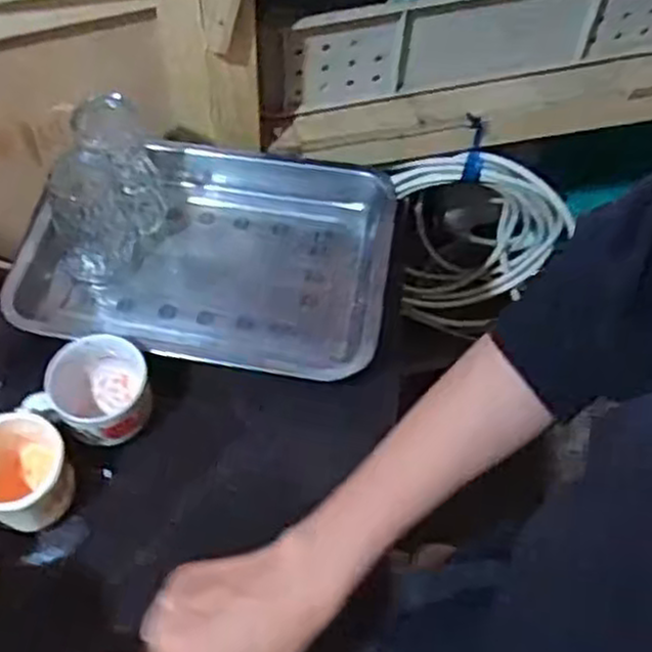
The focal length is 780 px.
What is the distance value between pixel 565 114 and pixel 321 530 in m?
0.758

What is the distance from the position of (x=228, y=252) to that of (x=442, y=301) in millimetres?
517

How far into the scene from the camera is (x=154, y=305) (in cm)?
73.0

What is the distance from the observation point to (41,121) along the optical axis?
81.4 cm

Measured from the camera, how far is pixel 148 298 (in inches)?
29.06

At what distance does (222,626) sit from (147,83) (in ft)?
1.914

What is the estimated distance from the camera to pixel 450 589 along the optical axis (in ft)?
1.521

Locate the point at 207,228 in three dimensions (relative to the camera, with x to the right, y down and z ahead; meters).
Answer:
(-0.127, -0.104, 0.798)

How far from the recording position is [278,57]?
86.8 cm

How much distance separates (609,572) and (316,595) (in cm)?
17.3

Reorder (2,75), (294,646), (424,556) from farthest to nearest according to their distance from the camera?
(2,75), (424,556), (294,646)

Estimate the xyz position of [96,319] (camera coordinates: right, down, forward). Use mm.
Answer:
(-222, -7, 722)

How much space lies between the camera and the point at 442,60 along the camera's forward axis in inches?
37.31

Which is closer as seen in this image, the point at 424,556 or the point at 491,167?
the point at 424,556

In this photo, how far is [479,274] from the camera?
1236 mm

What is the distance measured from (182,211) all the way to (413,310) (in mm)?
500

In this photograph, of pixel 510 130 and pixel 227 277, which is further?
pixel 510 130

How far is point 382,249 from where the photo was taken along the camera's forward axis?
0.743 meters

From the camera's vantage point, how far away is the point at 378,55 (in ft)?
2.980

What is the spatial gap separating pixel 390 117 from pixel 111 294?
439 mm

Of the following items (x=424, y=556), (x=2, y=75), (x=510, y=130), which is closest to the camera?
(x=424, y=556)

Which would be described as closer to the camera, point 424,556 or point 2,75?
point 424,556

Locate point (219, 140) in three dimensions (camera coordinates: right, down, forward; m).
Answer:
(-0.127, -0.219, 0.881)
